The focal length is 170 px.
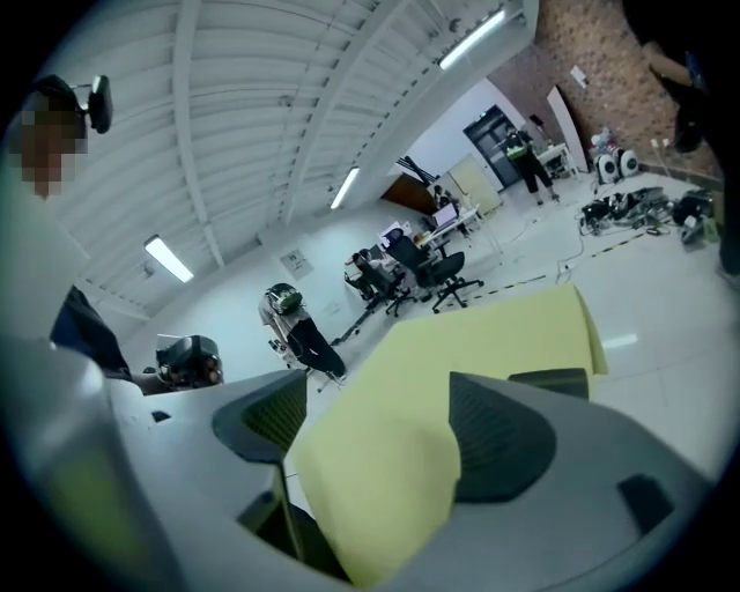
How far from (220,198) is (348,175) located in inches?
87.12

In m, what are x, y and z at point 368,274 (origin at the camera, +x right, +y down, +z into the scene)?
(-0.033, -0.307, 2.776)

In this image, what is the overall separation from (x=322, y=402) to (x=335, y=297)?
2340 millimetres

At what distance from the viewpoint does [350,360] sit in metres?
2.68

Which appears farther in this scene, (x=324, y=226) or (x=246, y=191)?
(x=324, y=226)

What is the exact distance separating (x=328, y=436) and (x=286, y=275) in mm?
3566

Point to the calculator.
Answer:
[552, 378]

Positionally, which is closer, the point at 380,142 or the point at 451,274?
the point at 451,274

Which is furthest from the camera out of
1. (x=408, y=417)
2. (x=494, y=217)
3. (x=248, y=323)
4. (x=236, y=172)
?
(x=494, y=217)

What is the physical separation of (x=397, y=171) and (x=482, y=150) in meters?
4.80

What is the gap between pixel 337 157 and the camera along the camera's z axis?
2796mm

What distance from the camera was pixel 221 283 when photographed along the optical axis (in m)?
2.80

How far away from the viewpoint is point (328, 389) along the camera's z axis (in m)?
2.29

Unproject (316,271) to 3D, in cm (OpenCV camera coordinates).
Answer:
(-122.1, -51.2, 383.6)

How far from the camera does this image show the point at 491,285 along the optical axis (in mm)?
1748

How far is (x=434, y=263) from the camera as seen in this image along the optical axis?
2.17 m

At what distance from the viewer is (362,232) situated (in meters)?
4.89

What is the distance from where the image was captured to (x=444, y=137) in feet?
18.26
